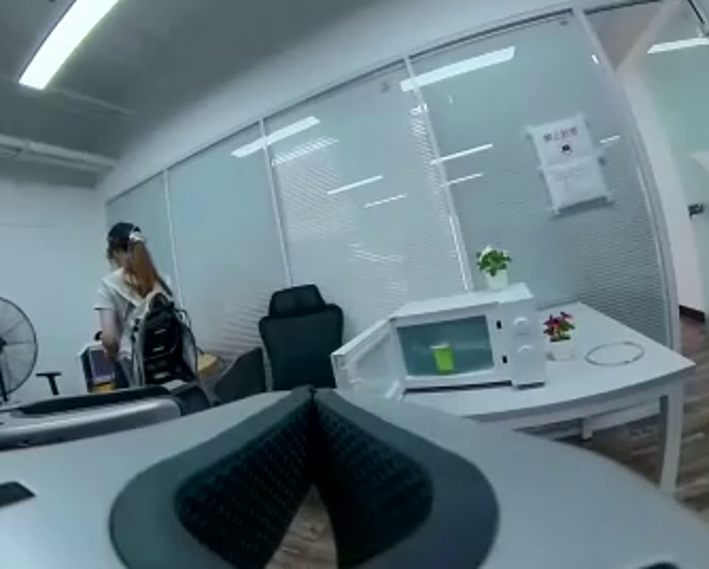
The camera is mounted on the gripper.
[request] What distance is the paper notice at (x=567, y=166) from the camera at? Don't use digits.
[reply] one hundred fifty-seven centimetres
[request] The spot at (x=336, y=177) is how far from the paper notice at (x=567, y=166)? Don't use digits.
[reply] one hundred thirty-nine centimetres
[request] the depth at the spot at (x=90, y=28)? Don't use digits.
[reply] one hundred seventeen centimetres
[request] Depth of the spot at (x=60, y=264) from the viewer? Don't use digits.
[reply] two hundred fifty-six centimetres
